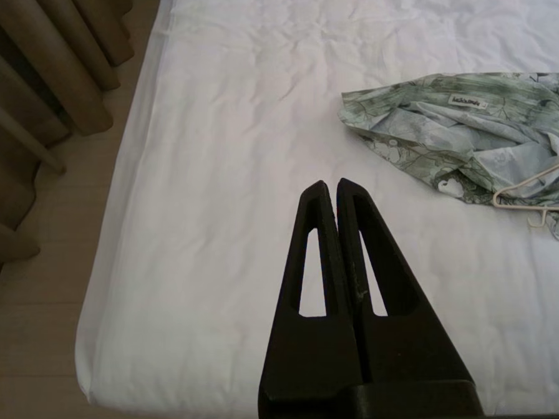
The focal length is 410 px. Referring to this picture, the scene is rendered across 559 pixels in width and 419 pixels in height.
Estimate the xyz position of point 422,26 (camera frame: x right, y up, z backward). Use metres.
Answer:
(0.269, 0.345, -0.741)

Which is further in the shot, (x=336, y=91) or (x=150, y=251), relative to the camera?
(x=336, y=91)

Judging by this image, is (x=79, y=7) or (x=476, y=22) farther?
(x=79, y=7)

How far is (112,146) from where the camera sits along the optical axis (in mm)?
1518

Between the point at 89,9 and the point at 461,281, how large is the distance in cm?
155.5

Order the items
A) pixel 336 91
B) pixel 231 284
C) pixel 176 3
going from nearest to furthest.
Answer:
pixel 231 284
pixel 336 91
pixel 176 3

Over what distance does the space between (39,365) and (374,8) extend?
4.112 ft

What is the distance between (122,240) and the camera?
58.7cm

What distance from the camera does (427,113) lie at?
23.16 inches

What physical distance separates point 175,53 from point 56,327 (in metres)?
0.90

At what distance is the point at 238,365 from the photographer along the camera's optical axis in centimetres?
50.0

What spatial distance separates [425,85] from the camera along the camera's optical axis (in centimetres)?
59.7

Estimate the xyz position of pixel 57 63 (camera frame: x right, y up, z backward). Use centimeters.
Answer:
(-66.6, 44.0, -122.7)

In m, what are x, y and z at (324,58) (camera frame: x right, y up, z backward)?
(0.083, 0.276, -0.731)

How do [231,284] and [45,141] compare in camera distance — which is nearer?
[231,284]

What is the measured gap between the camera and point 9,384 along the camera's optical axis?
1.13m

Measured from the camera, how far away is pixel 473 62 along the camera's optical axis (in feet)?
2.25

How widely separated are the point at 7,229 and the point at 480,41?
1376 millimetres

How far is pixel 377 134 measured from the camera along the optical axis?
1.958 ft

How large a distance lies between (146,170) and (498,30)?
0.67 meters

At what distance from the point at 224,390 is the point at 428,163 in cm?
41.3

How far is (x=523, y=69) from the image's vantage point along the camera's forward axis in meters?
0.66

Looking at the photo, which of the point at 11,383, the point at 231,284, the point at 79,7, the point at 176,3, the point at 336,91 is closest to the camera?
the point at 231,284
